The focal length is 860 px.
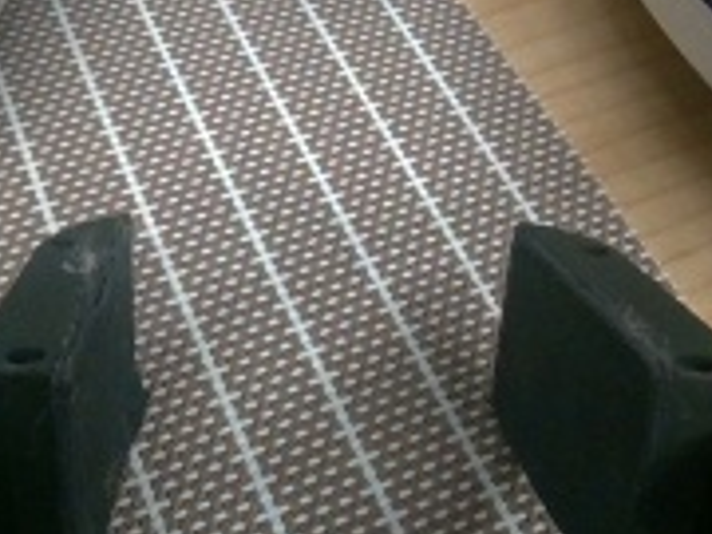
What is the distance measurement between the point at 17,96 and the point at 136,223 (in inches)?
1.17

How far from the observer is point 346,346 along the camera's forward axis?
11.2 cm

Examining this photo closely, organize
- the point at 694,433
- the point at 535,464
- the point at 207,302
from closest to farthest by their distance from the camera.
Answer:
the point at 694,433, the point at 535,464, the point at 207,302

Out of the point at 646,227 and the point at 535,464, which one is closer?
the point at 535,464

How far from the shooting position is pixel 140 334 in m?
0.110

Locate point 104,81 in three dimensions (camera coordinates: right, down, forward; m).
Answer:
(-0.039, -0.029, 0.129)

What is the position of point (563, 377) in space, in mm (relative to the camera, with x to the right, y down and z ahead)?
(18, 10, 78)

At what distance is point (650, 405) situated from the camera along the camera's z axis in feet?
0.217

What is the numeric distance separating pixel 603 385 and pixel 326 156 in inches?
2.58

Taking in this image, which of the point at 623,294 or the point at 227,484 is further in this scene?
the point at 227,484

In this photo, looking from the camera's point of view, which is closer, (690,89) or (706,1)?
(706,1)

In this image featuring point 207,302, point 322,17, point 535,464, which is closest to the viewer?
point 535,464

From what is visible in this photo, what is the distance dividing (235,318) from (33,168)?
38 millimetres

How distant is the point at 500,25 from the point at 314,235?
0.053m

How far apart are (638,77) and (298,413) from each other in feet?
0.264

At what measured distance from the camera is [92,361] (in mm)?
75

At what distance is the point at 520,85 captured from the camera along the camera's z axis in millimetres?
140

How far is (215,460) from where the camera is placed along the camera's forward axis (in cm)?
10.2

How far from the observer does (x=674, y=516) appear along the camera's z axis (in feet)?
0.223

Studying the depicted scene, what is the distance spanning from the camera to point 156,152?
0.123 meters

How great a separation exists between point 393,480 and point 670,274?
5.1 centimetres

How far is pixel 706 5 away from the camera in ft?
0.354

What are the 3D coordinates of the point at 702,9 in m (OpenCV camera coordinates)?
(0.041, -0.031, 0.110)
